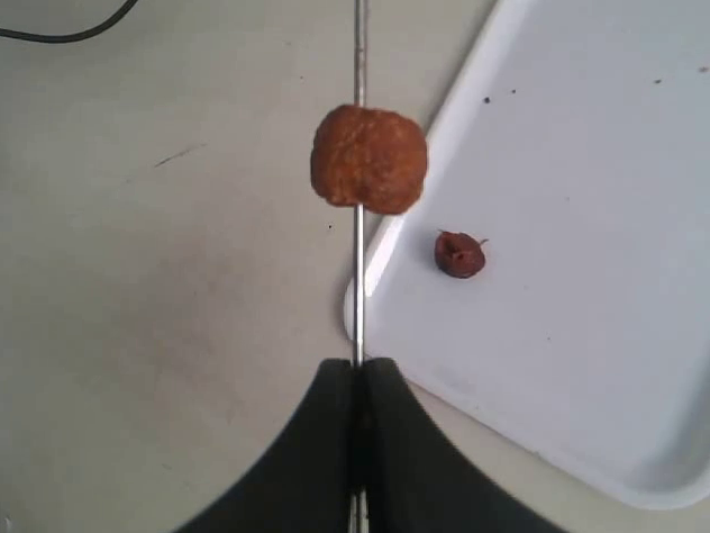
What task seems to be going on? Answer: Pieces of food seem to be getting put onto a skewer.
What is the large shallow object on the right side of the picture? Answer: A white tray
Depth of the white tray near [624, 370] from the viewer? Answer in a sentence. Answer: In this image, the depth of the white tray near [624, 370] is roughly 24.7 centimeters.
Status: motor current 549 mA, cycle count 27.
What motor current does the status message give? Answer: 549 mA
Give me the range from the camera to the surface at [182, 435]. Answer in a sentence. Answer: Seen from the camera, the surface at [182, 435] lies at a depth of 37.2 centimeters.
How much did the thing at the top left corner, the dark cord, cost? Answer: Can't tell from the photo
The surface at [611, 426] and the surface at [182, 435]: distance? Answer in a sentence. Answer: Taking depth into account, the surface at [611, 426] and the surface at [182, 435] are 26.2 centimeters apart.
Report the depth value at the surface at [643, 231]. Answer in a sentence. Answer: The z-distance from the camera to the surface at [643, 231] is 26.1 centimeters.
